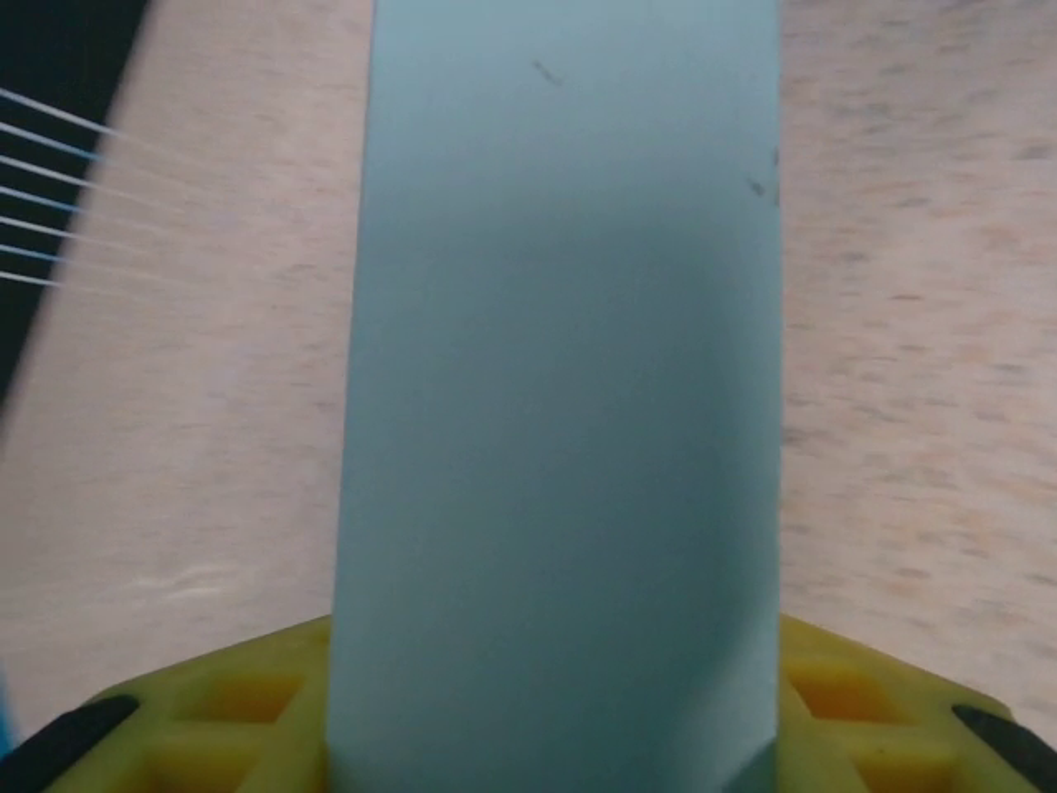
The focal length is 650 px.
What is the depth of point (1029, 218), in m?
0.139
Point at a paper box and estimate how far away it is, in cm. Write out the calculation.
Pixel: (554, 380)
Edge pixels: (347, 393), (781, 400)
Size in pixels = √((781 - 347)² + (400 - 393)²) = 434 px
Real size ≈ 4.0 cm
Distance from the camera = focal length · real size / size in pixels = 650 · 4.0 / 434 = 6.0 cm
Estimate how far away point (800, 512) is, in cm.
16.2
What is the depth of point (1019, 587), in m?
0.137
